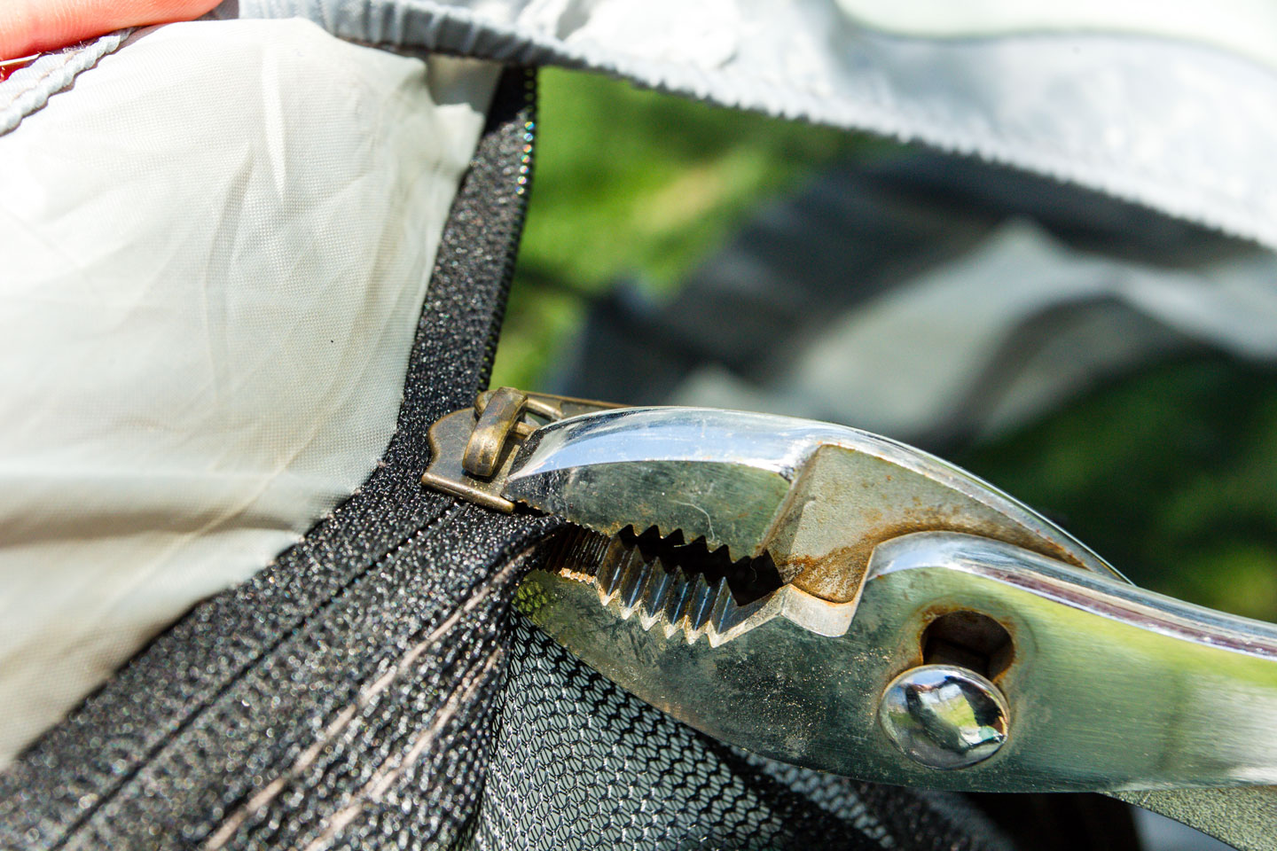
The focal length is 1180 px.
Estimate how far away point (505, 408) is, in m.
0.095
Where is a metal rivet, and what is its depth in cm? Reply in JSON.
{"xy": [944, 716], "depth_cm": 8.4}
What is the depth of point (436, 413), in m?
0.100
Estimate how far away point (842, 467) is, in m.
0.083
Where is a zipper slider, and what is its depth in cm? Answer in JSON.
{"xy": [493, 441], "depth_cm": 9.2}
